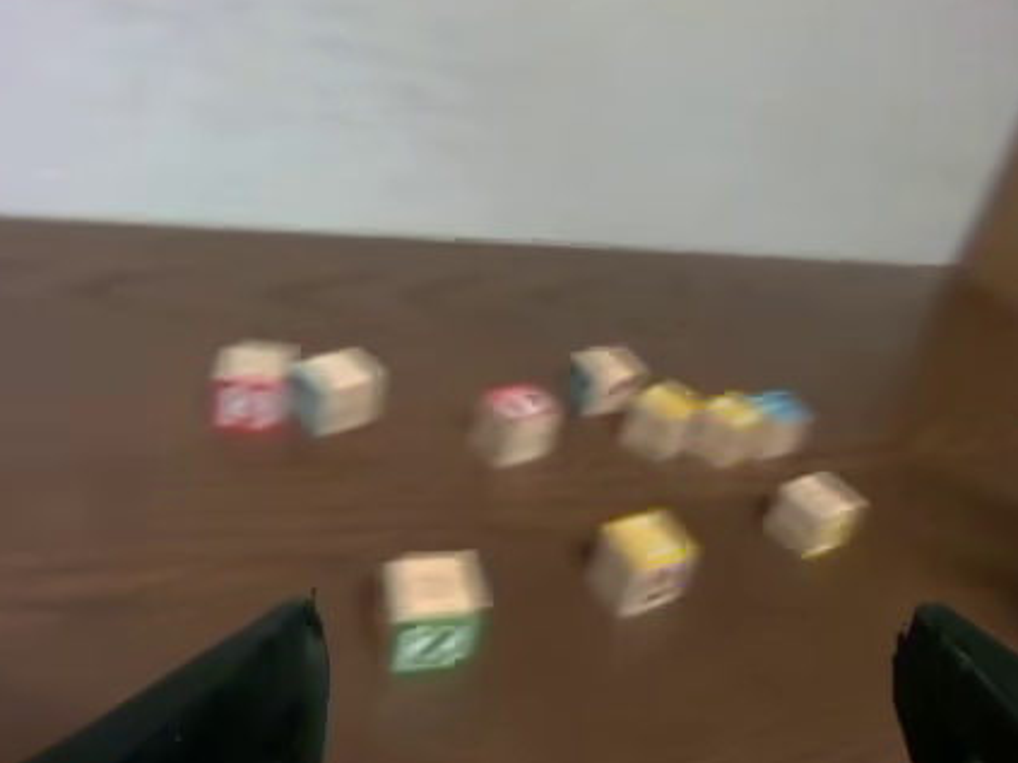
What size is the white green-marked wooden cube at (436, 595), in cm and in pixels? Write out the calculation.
True size ≈ 4.2 cm
Edges: (433, 554), (443, 667)
Size in the image = √((443 − 433)² + (667 − 554)²) = 113 px
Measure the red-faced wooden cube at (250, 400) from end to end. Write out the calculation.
True size ≈ 4.4 cm
Edges: (246, 431), (258, 343)
Size in the image = √((258 − 246)² + (431 − 343)²) = 89 px
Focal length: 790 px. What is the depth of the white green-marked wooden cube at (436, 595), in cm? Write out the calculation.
Depth = focal length × true size ÷ size in the image = 790 × 4.2 ÷ 113 = 29.4 cm
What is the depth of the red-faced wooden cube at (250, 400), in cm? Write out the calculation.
Depth = focal length × true size ÷ size in the image = 790 × 4.4 ÷ 89 = 39.1 cm
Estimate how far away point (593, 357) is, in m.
0.48
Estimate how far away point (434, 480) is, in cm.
39.1
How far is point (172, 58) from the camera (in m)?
0.49
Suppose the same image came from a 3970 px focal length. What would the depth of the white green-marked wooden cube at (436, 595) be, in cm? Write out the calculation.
Depth = focal length × true size ÷ size in the image = 3970 × 4.2 ÷ 113 = 147.6 cm
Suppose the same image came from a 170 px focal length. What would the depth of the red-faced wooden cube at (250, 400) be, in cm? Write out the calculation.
Depth = focal length × true size ÷ size in the image = 170 × 4.4 ÷ 89 = 8.4 cm
